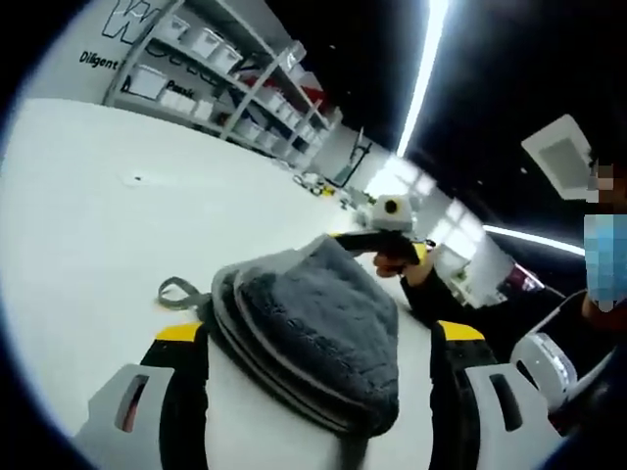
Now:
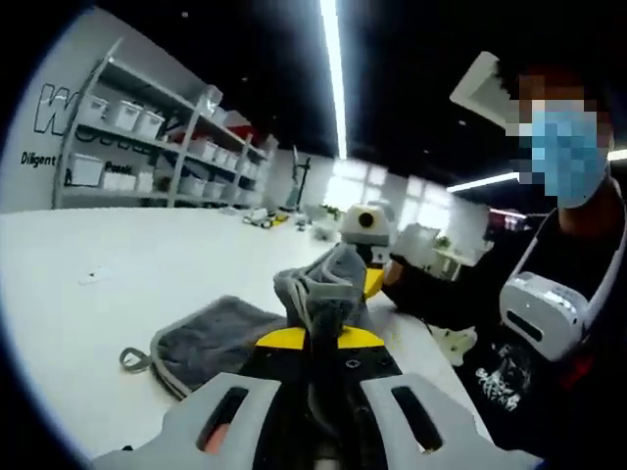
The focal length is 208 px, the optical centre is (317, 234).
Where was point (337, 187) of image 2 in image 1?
[383, 180]
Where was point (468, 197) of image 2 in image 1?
[500, 242]
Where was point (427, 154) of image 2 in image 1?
[480, 185]
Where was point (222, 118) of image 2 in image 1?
[299, 76]
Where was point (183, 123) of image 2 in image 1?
[258, 68]
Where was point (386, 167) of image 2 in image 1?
[435, 181]
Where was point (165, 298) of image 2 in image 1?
[219, 229]
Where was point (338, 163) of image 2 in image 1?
[393, 158]
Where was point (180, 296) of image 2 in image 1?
[236, 232]
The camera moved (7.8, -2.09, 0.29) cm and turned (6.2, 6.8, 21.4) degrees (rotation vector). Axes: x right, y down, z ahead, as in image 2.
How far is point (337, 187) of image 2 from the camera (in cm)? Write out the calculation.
Same point in image 1: (383, 180)
Lens distortion: small
Corrected for the turn = (383, 180) rotated by (-6.2, -6.8, -21.4) degrees = (337, 189)
Shift in y = 189 − 187 = 2 px, too small to triangulate
Depth ≈ 588.1 cm
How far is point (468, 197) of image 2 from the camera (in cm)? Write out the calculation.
Same point in image 1: (500, 242)
Lens distortion: too large to triangulate
Depth ≈ 530.6 cm
